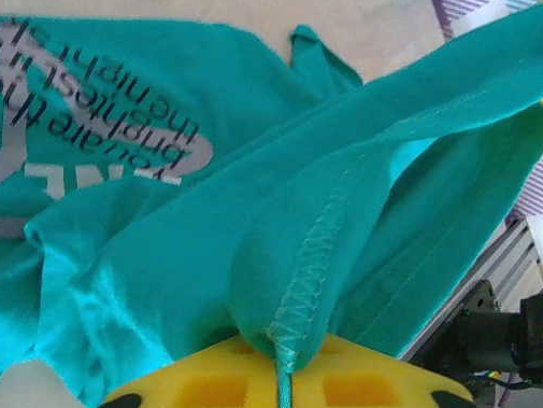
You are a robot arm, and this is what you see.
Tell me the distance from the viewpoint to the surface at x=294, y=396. approximately 0.064 meters
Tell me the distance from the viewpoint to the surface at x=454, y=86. approximately 0.114 meters
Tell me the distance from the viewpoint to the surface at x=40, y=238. approximately 0.194 meters
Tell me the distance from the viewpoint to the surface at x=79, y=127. approximately 0.243 meters
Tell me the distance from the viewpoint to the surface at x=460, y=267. approximately 0.135 meters
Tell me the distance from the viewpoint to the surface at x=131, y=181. approximately 0.227 meters
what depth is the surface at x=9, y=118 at approximately 0.210 meters
